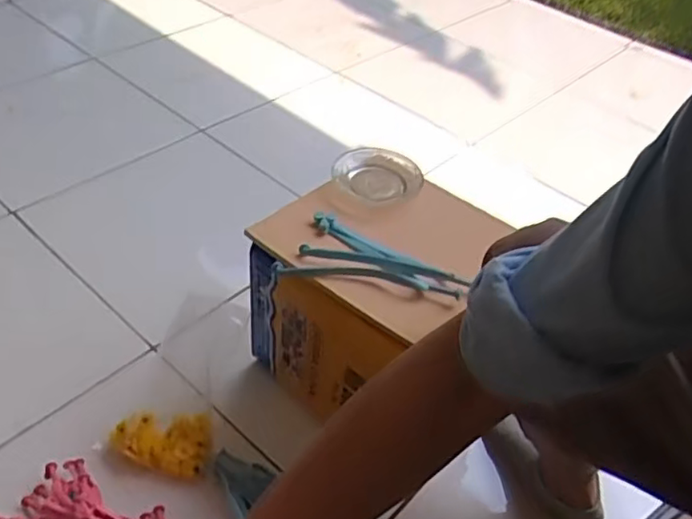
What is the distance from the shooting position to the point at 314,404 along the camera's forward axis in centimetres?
77.7

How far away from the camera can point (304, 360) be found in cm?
76.0

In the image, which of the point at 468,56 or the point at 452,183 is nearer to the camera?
the point at 452,183

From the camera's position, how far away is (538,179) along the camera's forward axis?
137.8 cm

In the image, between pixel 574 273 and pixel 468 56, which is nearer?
pixel 574 273

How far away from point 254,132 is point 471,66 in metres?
0.53

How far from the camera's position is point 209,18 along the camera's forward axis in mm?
1583

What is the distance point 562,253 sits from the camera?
303mm

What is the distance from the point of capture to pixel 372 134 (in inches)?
58.61

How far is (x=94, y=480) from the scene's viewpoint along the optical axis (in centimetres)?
72.8

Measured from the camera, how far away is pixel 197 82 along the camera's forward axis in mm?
1307

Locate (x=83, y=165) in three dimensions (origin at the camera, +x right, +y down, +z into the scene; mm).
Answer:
(-542, -194, 1324)

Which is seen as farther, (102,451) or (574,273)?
(102,451)

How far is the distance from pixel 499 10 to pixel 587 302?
166.9 centimetres

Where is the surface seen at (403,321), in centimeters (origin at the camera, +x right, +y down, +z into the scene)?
(5.9, 6.4, 65.6)

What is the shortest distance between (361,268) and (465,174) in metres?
0.69

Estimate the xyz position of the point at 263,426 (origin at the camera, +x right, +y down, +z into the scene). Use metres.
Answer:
(-0.106, 0.215, 0.825)

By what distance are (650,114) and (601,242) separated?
4.534 feet

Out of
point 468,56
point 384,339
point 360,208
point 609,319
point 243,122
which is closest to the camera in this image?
point 609,319

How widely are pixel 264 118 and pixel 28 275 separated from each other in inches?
21.72

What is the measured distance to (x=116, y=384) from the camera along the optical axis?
2.694 feet

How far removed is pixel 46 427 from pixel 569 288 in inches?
28.12

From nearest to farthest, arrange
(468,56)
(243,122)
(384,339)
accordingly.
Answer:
(384,339)
(243,122)
(468,56)
